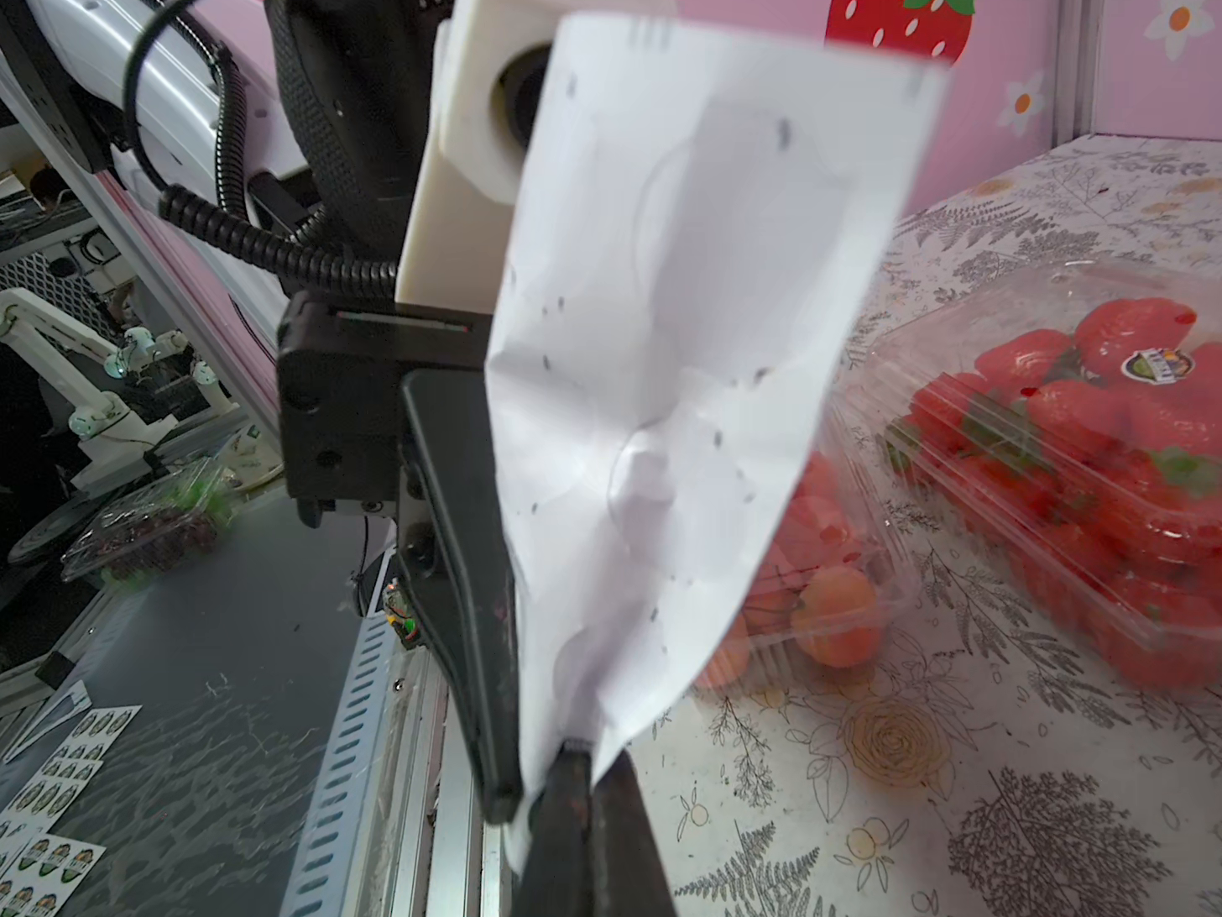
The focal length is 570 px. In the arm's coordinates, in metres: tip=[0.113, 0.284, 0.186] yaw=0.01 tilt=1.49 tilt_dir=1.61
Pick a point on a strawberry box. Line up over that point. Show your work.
Strawberry box: at (1148, 427)
Going straight down, the gripper lands at: (591, 789)
Error right in the picture ≈ 0.216 m
Error up in the picture ≈ 0.159 m
Picture right, in the arm's axes = (cos(yaw), sin(yaw)) = (cos(0.01), sin(0.01)) = (1.000, 0.010)
Picture up, in the arm's axes = (-sin(yaw), cos(yaw)) = (-0.010, 1.000)
Move = error right * picture right + error up * picture up = 0.216 * (1.000, 0.010) + 0.159 * (-0.010, 1.000) = (0.214, 0.161) m
Target = tip + move = (0.113, 0.284) + (0.214, 0.161) = (0.327, 0.445) m
Length of the move = sqrt(0.214^2 + 0.161^2) = 0.268 m
Lined up already (within 0.02 m)? 0.268 >= 0.02, so no
